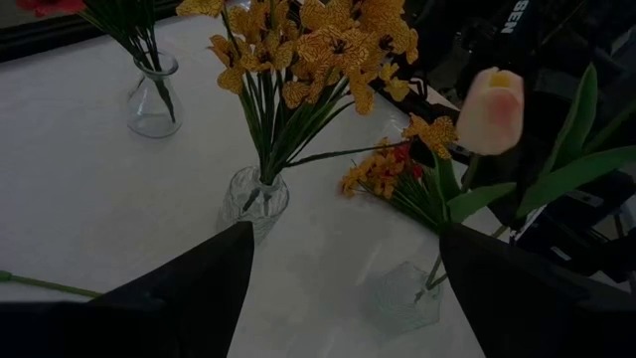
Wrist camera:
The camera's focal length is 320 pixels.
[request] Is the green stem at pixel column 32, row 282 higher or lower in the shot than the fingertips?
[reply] Lower.
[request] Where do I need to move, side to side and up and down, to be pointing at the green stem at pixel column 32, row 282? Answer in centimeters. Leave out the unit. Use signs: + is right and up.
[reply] -26.5, -12.5
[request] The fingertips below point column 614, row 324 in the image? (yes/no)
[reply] No.
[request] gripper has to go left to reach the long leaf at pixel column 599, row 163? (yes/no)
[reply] No.
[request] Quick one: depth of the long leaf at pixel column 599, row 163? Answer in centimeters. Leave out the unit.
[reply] 19.6
